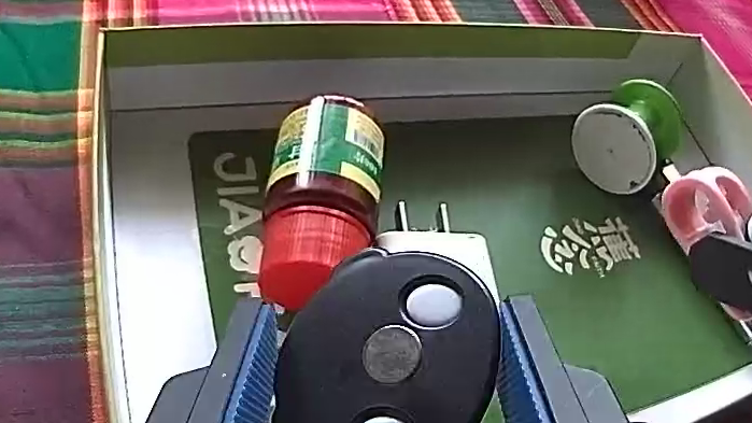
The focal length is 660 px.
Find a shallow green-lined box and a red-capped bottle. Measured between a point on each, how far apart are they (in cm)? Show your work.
Shallow green-lined box: pixel (124, 188), depth ≈ 18.9 cm
Red-capped bottle: pixel (323, 188), depth ≈ 16.9 cm
Offset in the image plane ≈ 6.2 cm
Depth offset = 18.9 - 16.9 = 2.0 cm
Distance = √(offset in the image plane² + depth offset²) = √(6.2² + 2.0²) = 6.5 cm
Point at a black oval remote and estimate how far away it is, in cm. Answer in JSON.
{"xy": [387, 371], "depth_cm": 10.8}
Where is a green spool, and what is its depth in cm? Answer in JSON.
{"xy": [624, 145], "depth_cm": 22.0}
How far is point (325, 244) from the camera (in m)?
0.16
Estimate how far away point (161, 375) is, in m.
0.15
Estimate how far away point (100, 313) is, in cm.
12.7
